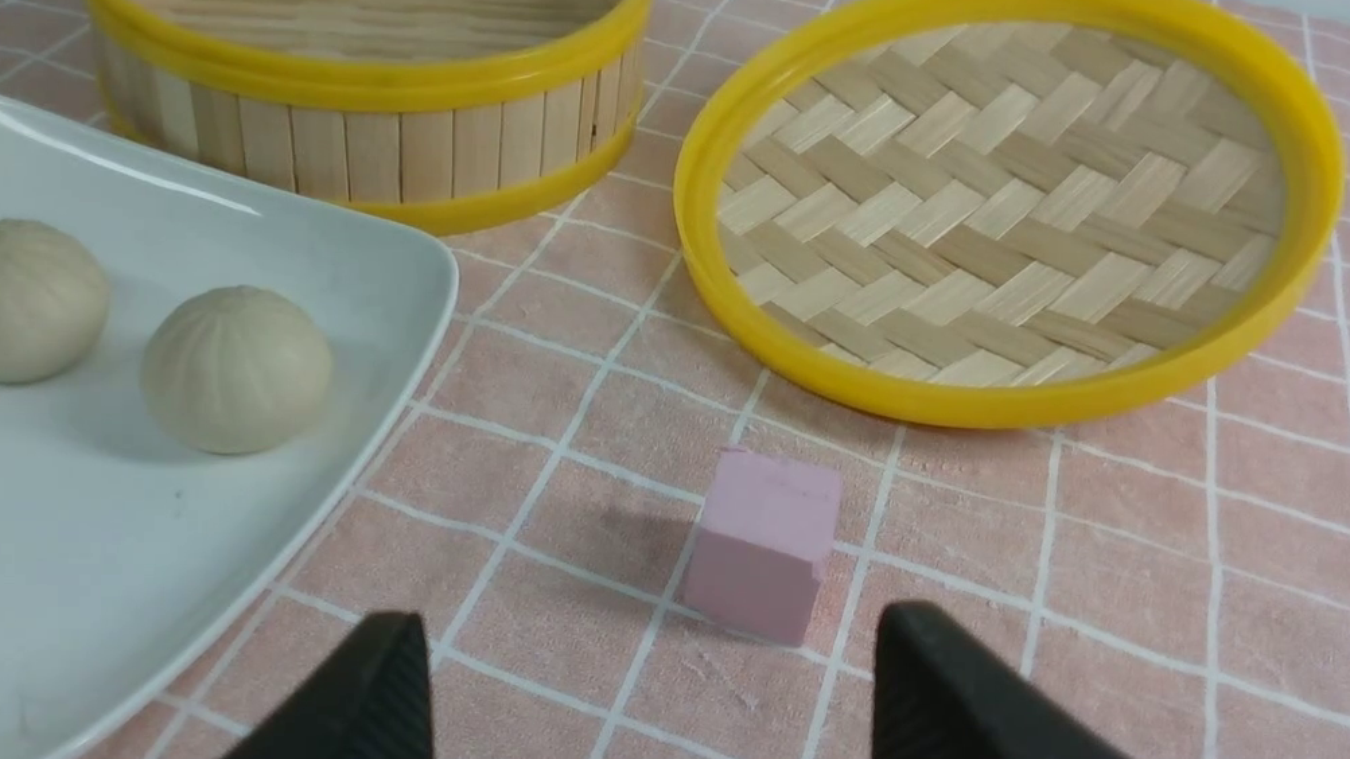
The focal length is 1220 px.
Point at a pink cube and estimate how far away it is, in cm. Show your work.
Location: (769, 516)
Endpoints: (739, 629), (785, 460)
Size in the image = sqrt((785 - 739)**2 + (629 - 460)**2) = 175 px
Actual size ~ 4.7 cm
Depth = focal length * actual size / size in the image = 1220 * 4.7 / 175 = 32.8 cm
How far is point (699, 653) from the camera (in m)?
0.326
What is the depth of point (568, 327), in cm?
42.3
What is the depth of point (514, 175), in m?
0.458
